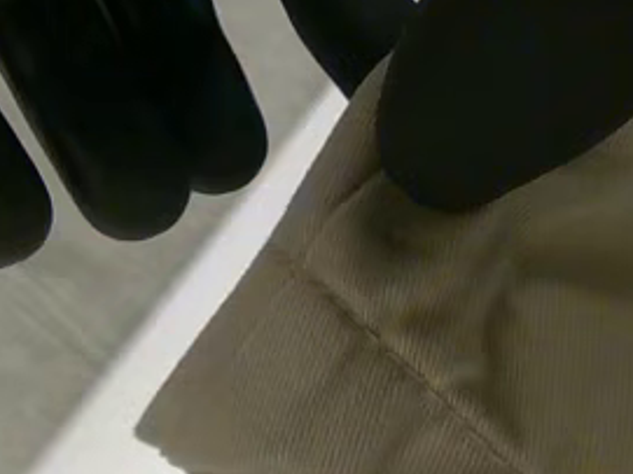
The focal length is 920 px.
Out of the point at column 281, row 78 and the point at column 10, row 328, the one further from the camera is the point at column 281, row 78.
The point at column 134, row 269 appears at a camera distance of 73.7 centimeters.
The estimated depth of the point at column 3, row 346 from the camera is 67.4 centimeters.
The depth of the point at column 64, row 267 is 70.4 centimeters.
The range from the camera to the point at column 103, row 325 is 72.0 centimeters.
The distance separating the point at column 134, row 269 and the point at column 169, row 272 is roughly 3.1 centimeters.
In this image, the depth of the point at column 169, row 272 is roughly 75.5 centimeters.
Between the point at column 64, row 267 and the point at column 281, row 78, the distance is 26.4 centimeters.
